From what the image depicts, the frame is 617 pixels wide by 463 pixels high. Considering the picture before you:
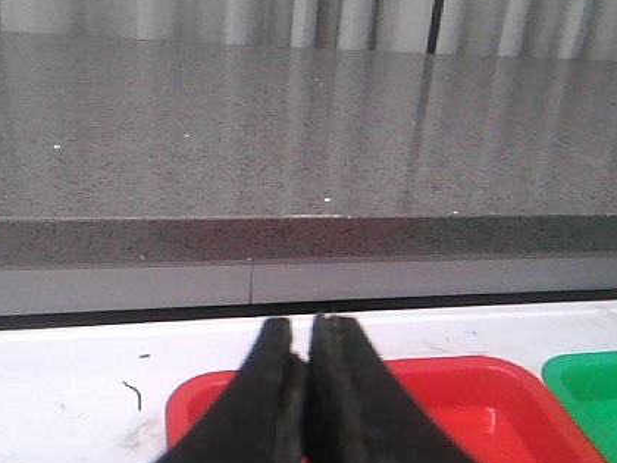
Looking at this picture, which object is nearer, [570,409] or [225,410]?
[225,410]

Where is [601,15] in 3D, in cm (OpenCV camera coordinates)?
(54.5, -40.2, 132.9)

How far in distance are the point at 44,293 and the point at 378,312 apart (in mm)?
283

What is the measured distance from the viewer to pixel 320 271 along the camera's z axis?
2.058 ft

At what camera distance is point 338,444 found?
88 millimetres

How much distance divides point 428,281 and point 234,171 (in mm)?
205

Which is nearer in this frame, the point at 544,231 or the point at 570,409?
the point at 570,409

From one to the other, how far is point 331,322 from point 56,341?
19.73 inches

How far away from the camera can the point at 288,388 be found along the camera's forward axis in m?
0.10

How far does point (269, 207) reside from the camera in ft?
1.96

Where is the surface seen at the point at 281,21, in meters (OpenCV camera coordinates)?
(-0.046, -0.356, 1.211)

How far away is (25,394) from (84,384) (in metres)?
0.04

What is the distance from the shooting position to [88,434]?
482mm

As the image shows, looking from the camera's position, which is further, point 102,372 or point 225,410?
point 102,372

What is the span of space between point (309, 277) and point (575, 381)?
227 millimetres

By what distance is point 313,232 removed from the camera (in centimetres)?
59.8

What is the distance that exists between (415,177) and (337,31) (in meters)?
0.62

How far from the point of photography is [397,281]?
2.130ft

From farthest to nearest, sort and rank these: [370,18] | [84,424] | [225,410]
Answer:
[370,18], [84,424], [225,410]

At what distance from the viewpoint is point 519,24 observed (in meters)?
1.27

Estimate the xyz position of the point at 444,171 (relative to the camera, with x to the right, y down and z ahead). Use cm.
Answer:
(13.6, -6.0, 71.6)

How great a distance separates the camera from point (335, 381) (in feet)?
0.32

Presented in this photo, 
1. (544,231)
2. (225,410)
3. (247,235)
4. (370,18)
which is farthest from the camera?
(370,18)
